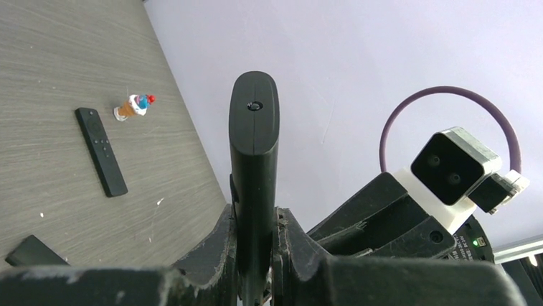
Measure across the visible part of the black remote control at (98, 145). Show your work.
Real span ≈ 15.0 cm
Edges: (84, 108), (118, 195)
Apparent span = √((118 − 84)² + (195 − 108)²) = 93 px
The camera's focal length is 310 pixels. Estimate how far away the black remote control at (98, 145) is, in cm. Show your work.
Depth = focal length × real span / apparent span = 310 × 15.0 / 93 = 50.0 cm
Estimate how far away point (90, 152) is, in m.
0.484
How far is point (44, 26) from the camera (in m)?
0.492
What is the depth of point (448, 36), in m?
0.732
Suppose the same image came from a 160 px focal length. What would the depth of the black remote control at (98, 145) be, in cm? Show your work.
Depth = focal length × real span / apparent span = 160 × 15.0 / 93 = 25.8 cm
